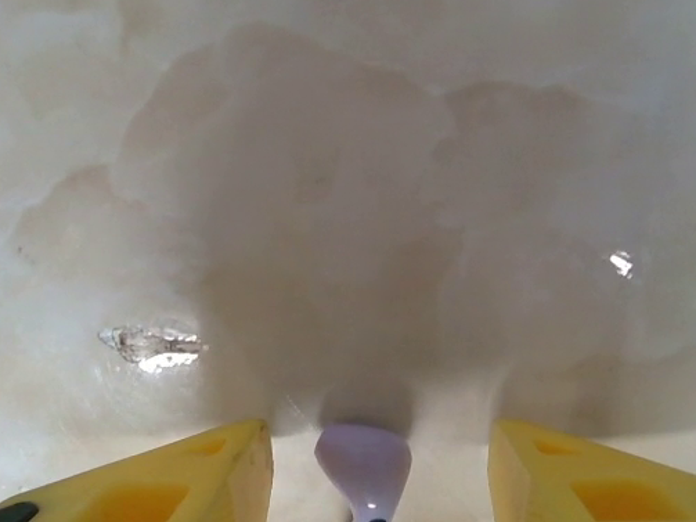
The distance between the lens and the surface at (0, 456) is 10.7 centimeters.
Relative to the camera, the surface at (381, 272) sits at a depth of 8.6 centimeters.
The Euclidean distance from the bench located at (352, 110) to the surface at (602, 330) measures 5.3 centimeters.
The scene depth at the bench located at (352, 110) is 7.6 centimeters.
From where the picture was taken, the surface at (170, 4) is about 7.3 centimeters away.
The distance between the camera and the surface at (538, 21) comes out to 6.9 centimeters.
The real-world distance between the surface at (581, 392) and the surface at (0, 456) is approximately 10.8 centimeters.
